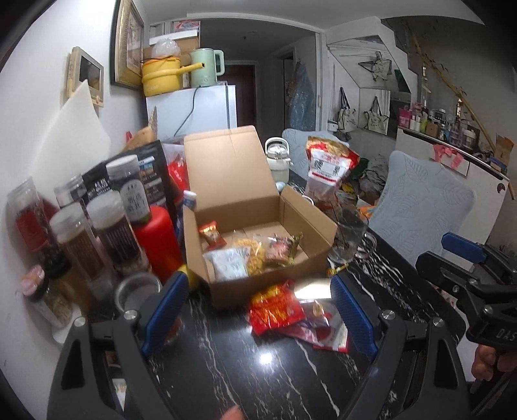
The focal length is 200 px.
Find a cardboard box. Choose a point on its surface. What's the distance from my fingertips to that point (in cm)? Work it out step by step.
Where the fingertips would meet: pixel (257, 270), depth ~ 13.1 cm
Cardboard box: pixel (232, 183), depth ~ 51.9 cm
Forward = object depth - fingertip depth = 51.9 - 13.1 = 38.8 cm
Right of the fingertips ~ -6.7 cm
Down from the fingertips ~ -12.9 cm
Distance = sqrt(forward**2 + right**2 + down**2) = sqrt(38.8**2 + (-6.7)**2 + (-12.9)**2) = 41.4 cm
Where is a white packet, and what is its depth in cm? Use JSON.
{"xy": [228, 261], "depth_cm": 36.5}
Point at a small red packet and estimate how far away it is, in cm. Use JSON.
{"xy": [273, 308], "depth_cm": 29.5}
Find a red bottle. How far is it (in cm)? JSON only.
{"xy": [155, 236], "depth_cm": 32.1}
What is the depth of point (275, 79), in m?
2.779
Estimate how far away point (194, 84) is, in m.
0.886
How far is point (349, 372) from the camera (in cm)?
21.9
